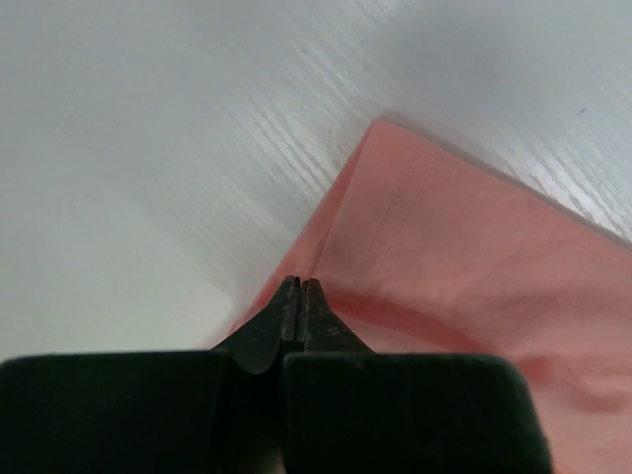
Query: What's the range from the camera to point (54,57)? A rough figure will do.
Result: 156mm
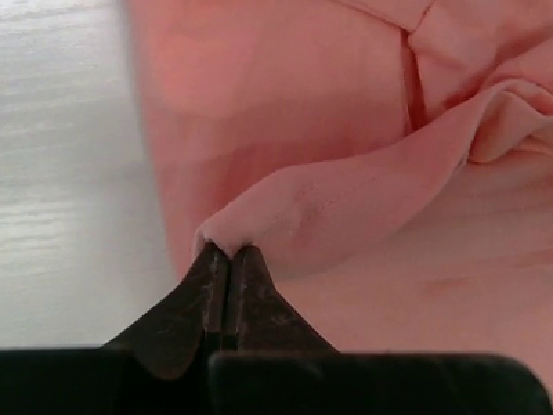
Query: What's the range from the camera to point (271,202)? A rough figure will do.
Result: 160mm
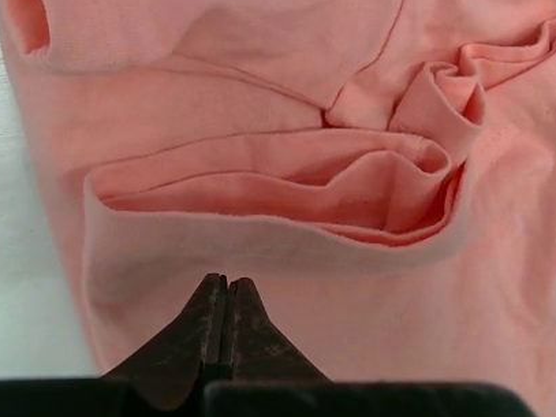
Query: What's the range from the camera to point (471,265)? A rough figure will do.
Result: 193mm
